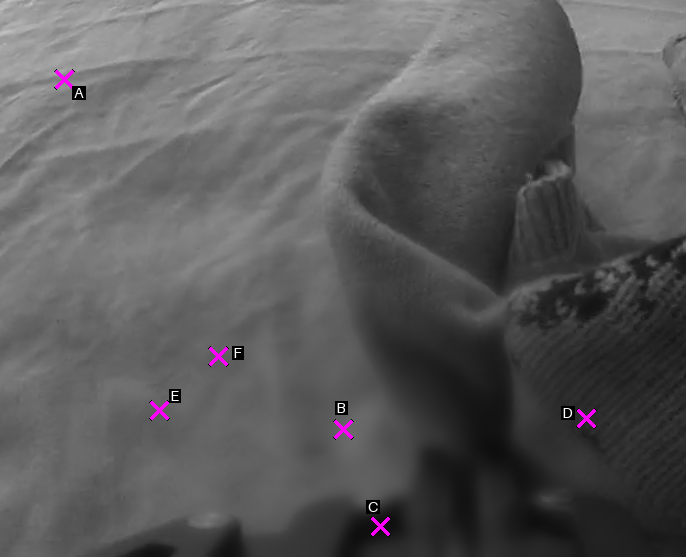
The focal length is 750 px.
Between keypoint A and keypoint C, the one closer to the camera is keypoint C.
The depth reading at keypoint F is 20.4 cm.
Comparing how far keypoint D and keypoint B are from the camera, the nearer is keypoint D.
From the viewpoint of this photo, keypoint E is 19.1 cm away.
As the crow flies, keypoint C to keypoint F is 11.1 cm.
